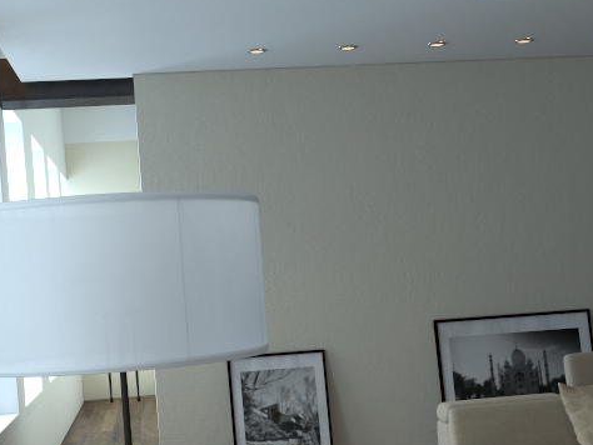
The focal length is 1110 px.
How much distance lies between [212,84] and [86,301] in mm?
5723

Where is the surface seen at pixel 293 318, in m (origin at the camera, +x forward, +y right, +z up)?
(7.88, -0.02, -0.68)

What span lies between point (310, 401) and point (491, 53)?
2.77 m

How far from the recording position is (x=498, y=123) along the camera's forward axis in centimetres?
816

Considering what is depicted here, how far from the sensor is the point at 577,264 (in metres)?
8.18

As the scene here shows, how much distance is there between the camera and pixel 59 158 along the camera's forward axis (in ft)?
45.7

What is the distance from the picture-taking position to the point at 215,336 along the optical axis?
2381mm

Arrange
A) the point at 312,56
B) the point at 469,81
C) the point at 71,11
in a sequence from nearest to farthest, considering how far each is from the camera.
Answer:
the point at 71,11 → the point at 312,56 → the point at 469,81

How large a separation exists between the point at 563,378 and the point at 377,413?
1.39 metres

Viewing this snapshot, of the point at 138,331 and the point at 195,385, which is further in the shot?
the point at 195,385

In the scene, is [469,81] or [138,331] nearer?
[138,331]

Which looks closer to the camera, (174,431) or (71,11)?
(71,11)

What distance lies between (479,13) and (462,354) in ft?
8.34

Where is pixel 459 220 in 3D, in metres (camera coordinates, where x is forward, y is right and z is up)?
(8.08, 1.19, 0.01)

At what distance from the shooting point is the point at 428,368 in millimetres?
7991

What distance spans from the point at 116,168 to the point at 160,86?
749 cm

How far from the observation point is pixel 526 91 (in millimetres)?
8199

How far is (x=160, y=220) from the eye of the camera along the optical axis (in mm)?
2327

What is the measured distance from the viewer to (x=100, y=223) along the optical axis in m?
2.29

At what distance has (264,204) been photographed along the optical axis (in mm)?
7894

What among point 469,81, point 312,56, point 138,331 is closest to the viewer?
point 138,331

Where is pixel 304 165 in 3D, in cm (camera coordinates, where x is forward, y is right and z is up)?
(795, 6, 40)

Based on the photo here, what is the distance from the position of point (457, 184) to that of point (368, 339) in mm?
1298
